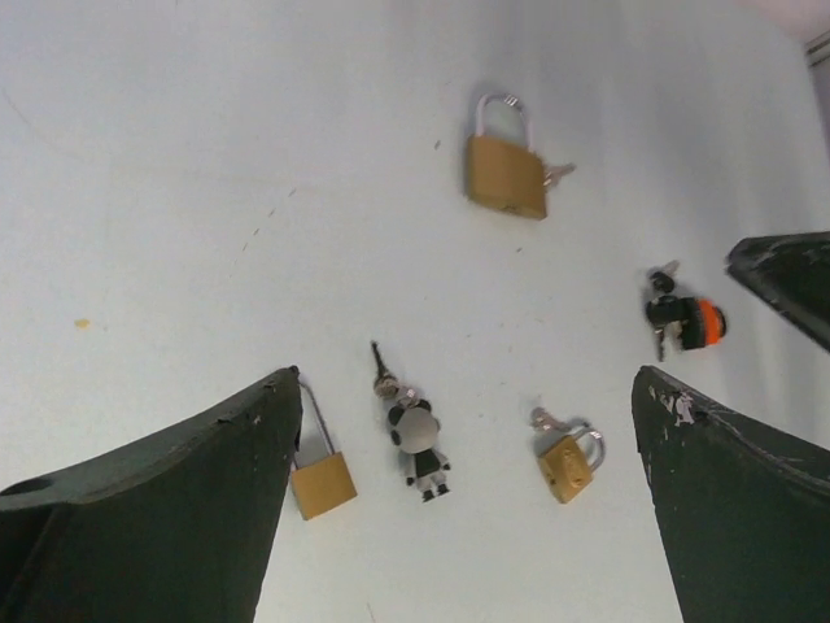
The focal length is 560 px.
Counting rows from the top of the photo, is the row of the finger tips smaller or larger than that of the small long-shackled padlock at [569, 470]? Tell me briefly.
The row number is smaller for the finger tips.
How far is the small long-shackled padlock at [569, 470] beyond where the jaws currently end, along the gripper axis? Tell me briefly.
3.2 inches or so.
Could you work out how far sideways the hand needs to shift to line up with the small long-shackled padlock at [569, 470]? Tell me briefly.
Approximately 2.7 inches right.
